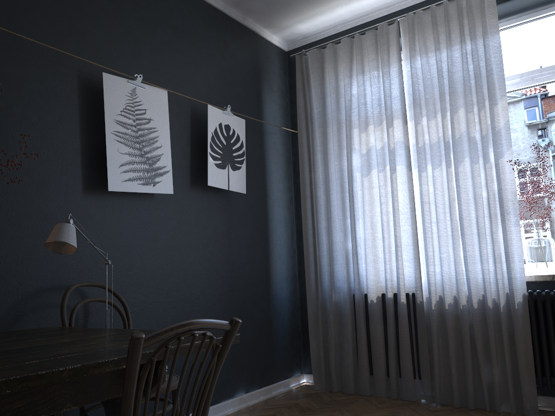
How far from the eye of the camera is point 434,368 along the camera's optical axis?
321cm

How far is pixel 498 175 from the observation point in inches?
121

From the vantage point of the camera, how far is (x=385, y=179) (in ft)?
11.8

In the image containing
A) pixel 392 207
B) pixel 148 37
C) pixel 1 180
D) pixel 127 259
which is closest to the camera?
pixel 1 180

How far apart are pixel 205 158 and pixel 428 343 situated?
2.00 metres

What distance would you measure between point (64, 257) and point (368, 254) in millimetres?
2107

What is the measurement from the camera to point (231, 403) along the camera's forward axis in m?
3.27

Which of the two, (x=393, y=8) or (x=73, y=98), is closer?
(x=73, y=98)

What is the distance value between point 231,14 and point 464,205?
227 cm

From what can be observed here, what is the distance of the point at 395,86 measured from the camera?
142 inches

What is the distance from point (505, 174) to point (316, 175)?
56.9 inches

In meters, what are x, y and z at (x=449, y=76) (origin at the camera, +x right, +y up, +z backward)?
(1.18, 0.96, -3.31)

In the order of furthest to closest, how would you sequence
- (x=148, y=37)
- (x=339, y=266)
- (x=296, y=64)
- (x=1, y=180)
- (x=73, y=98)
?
(x=296, y=64) → (x=339, y=266) → (x=148, y=37) → (x=73, y=98) → (x=1, y=180)

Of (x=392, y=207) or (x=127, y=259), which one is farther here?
(x=392, y=207)

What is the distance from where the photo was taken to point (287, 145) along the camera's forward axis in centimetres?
426

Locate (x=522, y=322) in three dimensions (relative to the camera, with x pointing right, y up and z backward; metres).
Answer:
(1.51, -0.65, -2.96)

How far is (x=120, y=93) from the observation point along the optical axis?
271 cm

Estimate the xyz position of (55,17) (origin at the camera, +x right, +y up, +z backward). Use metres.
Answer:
(-1.17, 1.05, -2.54)

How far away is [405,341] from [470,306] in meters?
0.52

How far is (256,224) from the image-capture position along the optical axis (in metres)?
3.77

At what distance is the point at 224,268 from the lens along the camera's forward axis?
11.2 feet

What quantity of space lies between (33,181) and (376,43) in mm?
2665

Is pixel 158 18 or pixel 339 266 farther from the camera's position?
pixel 339 266
